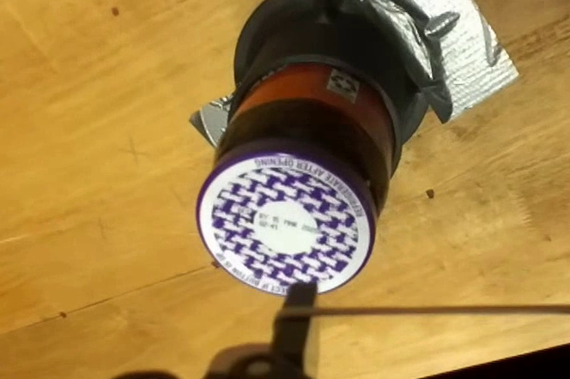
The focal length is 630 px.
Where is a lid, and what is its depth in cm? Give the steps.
Pixel: (287, 216)
Edges: (207, 179), (367, 259)
Size in the image = √((367 - 207)² + (259 - 179)²) = 179 px
True size ≈ 6.3 cm
Distance = focal length × true size / size in the image = 630 × 6.3 / 179 = 22.2 cm
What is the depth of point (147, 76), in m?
0.345
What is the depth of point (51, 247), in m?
0.422
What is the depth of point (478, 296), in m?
0.415
